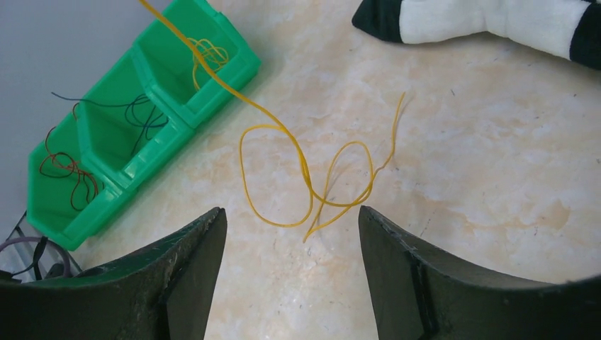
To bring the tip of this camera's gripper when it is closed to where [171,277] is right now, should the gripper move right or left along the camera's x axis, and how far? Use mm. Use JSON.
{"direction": "left", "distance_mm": 31}

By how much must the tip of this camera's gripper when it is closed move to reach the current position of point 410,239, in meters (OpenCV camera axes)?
(0.041, 0.002, -0.046)

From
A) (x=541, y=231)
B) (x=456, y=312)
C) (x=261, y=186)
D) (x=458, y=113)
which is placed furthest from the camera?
(x=261, y=186)

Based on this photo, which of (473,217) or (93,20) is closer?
(473,217)

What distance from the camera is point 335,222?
0.277 m

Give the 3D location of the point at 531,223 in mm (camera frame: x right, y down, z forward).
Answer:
(159, 35, 208)

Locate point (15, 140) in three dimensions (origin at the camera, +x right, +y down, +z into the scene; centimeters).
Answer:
(-50.3, -5.6, 53.4)

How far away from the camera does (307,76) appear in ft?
1.198

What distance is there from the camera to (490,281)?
6.6 cm

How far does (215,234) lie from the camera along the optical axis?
126 mm

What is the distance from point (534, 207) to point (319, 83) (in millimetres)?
236

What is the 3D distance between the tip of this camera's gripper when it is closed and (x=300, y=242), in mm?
144

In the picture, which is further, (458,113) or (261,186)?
(261,186)

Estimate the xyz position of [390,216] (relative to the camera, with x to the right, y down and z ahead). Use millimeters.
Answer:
(75, 37, 256)

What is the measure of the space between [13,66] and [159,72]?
0.310 metres

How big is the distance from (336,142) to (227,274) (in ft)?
0.568

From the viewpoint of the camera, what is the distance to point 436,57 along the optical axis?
0.959 feet

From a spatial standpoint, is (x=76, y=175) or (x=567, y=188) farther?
(x=76, y=175)

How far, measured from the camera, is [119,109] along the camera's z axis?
0.473 meters

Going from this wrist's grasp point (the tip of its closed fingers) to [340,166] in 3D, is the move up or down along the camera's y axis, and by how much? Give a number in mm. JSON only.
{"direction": "up", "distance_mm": 26}

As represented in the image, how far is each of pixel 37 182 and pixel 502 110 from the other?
0.579m

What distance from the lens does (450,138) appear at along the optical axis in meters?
0.257

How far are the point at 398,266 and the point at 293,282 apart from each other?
0.197 metres

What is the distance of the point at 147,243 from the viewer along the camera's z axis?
1.270 ft

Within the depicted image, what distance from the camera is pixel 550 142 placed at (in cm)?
22.1

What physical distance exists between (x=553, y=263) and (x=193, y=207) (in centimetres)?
34.3

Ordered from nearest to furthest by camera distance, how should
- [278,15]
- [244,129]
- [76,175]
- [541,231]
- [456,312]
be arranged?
[456,312]
[541,231]
[244,129]
[278,15]
[76,175]
